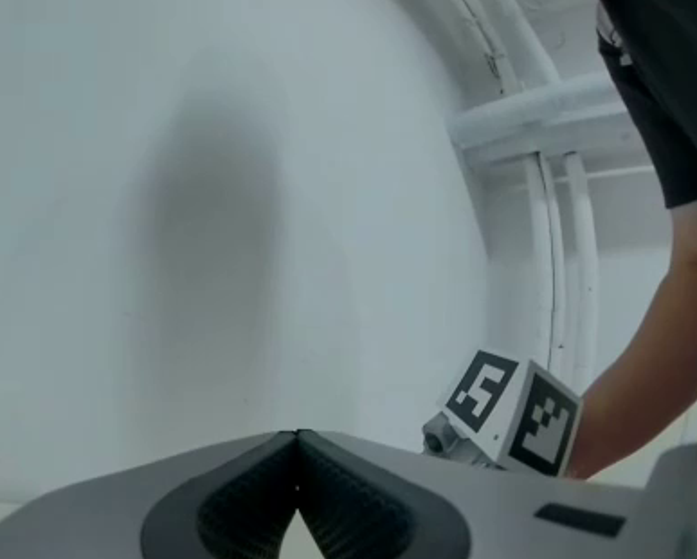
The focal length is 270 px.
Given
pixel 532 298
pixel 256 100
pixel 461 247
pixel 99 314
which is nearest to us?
pixel 99 314

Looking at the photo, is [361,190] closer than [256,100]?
No

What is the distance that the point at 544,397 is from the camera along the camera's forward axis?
145 mm

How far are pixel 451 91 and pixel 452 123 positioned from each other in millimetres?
370

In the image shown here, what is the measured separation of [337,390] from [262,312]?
0.791 ft

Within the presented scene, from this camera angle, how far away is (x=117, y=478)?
1.96 inches

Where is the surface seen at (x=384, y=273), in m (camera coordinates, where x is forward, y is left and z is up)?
(0.691, -0.090, 0.016)

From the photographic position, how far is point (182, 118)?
1.109 feet

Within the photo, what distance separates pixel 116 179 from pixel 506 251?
1697mm

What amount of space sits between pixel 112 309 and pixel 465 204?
135.6 cm

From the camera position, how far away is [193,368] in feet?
1.063

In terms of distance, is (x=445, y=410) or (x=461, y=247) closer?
(x=445, y=410)

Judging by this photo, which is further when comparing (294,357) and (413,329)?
(413,329)

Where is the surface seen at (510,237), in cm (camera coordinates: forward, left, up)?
(148.7, -92.1, 25.0)

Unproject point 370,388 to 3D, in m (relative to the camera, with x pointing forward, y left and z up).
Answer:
(0.612, -0.056, -0.255)

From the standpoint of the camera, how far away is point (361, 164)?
0.662 meters

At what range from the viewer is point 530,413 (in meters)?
0.140

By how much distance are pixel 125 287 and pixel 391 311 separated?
586 millimetres

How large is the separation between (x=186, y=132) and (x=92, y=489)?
44.8cm

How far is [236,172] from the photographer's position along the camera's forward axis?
40.5cm

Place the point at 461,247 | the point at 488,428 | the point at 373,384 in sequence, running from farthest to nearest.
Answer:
the point at 461,247
the point at 373,384
the point at 488,428

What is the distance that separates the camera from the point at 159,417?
0.276 meters

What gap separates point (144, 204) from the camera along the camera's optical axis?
0.294 meters
